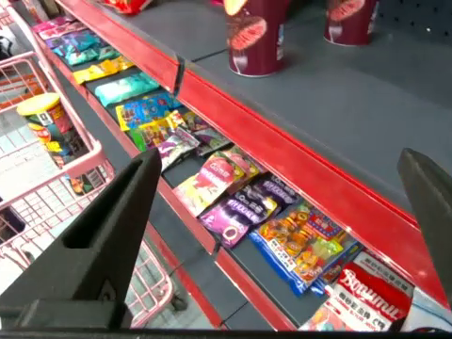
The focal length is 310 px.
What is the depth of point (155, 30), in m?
0.455
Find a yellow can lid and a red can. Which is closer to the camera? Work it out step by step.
Yellow can lid: pixel (39, 104), depth: about 54.0 cm
Red can: pixel (350, 13), depth: about 38.5 cm
Comparison: 38.5 < 54.0
Closer: red can
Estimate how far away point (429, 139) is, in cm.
27.7
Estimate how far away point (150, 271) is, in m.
1.178
